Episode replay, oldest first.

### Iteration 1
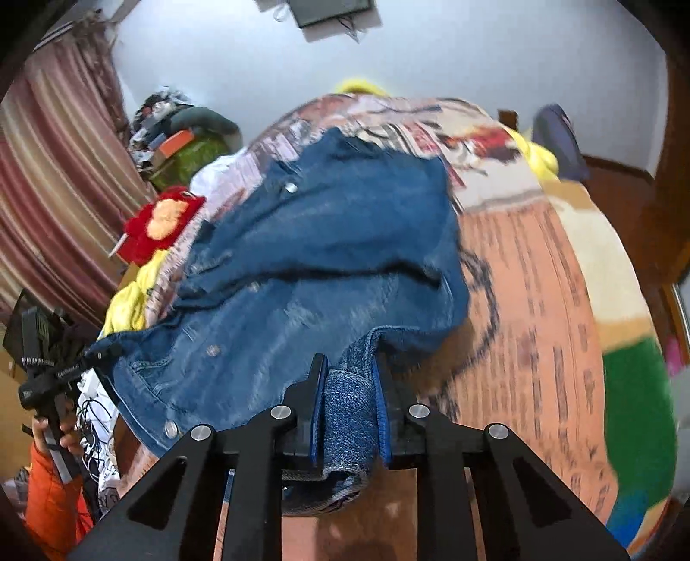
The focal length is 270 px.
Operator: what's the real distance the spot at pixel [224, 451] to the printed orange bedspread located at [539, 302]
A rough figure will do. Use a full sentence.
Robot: The spot at pixel [224, 451] and the printed orange bedspread located at [539, 302] sit about 0.27 m from each other.
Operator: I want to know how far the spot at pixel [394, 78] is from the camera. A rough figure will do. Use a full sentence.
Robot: From the viewpoint of this photo, the spot at pixel [394, 78] is 1.08 m away.
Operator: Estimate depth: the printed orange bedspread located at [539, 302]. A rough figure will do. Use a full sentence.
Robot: The estimated depth of the printed orange bedspread located at [539, 302] from the camera is 0.21 m.

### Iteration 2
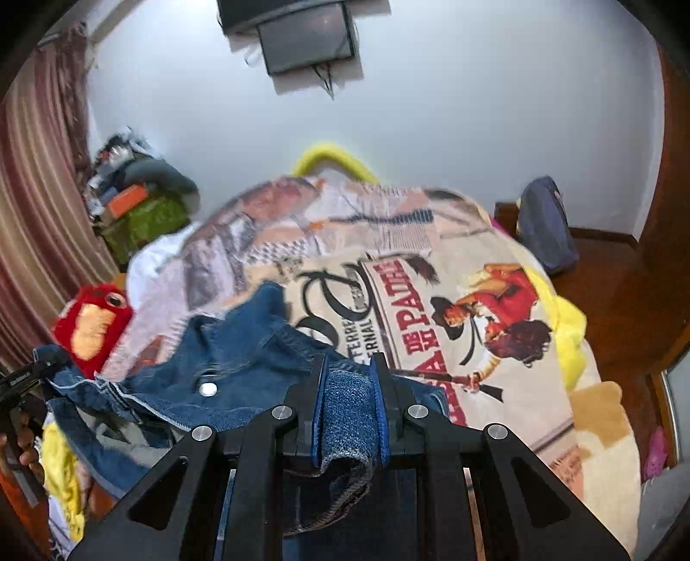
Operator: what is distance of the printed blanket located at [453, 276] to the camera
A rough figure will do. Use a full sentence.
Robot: Looking through the camera, the printed blanket located at [453, 276] is about 0.35 m away.
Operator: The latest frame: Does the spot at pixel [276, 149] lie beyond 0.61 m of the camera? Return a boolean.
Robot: True
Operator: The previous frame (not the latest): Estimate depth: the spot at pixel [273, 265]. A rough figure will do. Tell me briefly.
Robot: The depth of the spot at pixel [273, 265] is 0.33 m.
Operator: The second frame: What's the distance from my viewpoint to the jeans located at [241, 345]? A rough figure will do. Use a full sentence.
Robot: The camera is separated from the jeans located at [241, 345] by 0.27 m.
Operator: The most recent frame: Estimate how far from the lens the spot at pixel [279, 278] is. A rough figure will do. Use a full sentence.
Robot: Relative to the camera, the spot at pixel [279, 278] sits at a depth of 0.39 m.
